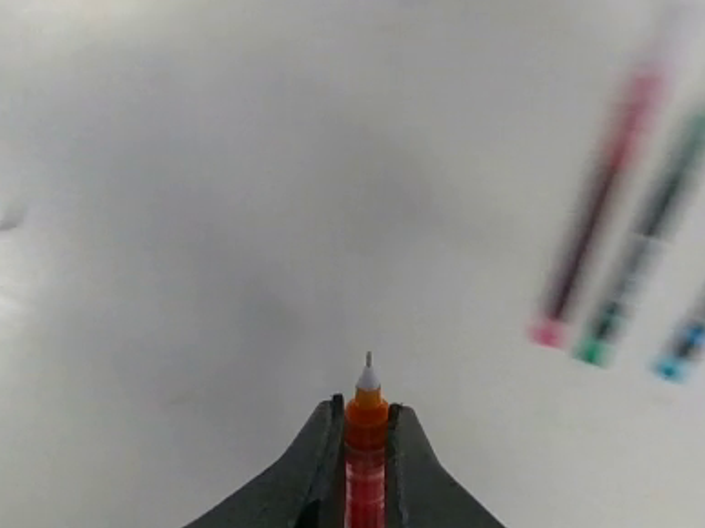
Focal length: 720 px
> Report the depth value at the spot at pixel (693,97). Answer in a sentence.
It's about 28.7 cm away.
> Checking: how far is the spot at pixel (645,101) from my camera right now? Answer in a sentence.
That's 28.0 cm.
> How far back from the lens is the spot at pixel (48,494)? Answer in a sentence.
The depth is 24.8 cm.
